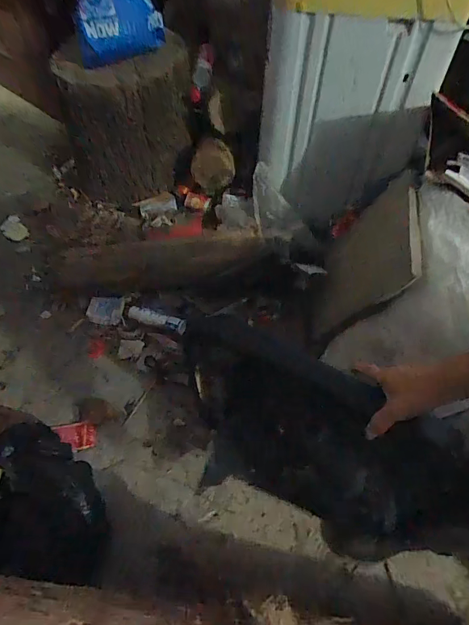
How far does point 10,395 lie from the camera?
3.416ft

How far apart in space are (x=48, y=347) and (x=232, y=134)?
0.879 metres

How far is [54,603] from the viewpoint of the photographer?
516 millimetres

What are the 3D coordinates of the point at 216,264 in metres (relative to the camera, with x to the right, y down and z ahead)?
(-0.051, -0.133, 1.057)

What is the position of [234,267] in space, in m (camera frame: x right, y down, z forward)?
(0.001, -0.124, 1.061)

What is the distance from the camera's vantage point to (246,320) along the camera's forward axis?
3.651 ft

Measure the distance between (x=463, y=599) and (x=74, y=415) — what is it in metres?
0.961

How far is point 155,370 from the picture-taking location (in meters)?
1.073

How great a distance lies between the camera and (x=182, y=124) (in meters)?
1.234

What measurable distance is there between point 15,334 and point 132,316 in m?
0.362

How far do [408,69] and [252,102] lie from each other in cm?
46.1

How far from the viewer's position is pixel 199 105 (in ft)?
3.934

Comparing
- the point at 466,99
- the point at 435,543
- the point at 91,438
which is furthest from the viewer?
the point at 466,99

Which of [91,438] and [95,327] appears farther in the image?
[95,327]

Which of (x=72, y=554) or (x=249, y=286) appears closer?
(x=72, y=554)

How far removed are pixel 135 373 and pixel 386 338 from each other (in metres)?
0.663

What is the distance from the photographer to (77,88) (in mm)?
1192

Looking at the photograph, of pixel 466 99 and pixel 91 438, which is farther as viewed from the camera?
pixel 466 99

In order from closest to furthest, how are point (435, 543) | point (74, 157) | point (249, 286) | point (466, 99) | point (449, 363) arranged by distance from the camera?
point (449, 363), point (435, 543), point (249, 286), point (466, 99), point (74, 157)

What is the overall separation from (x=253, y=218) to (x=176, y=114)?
421mm

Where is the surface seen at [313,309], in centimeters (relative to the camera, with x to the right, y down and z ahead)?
(22.5, -0.9, 108.4)

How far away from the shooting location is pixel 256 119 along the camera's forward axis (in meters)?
1.233

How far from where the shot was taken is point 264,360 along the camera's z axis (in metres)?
0.672
